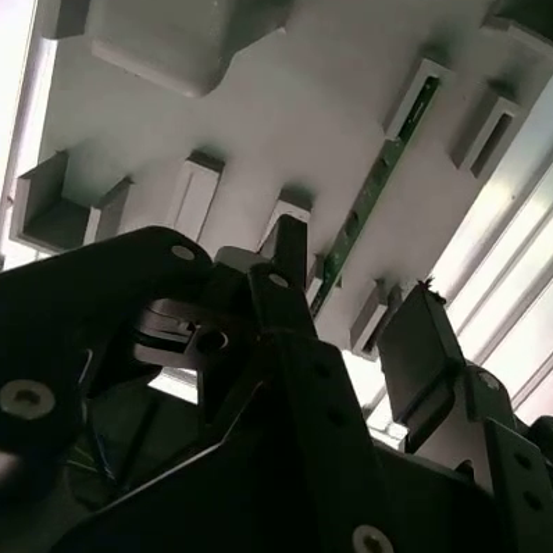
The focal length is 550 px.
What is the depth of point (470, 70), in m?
0.242
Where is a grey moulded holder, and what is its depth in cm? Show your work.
Location: (50, 223)
Edges: (16, 191), (120, 219)
Size in pixels = √((120 − 16)² + (219 − 191)²) = 108 px
Real size ≈ 4.8 cm
Depth = focal length × real size / size in pixels = 550 × 4.8 / 108 = 24.4 cm
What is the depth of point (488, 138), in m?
0.244
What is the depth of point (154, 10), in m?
0.113
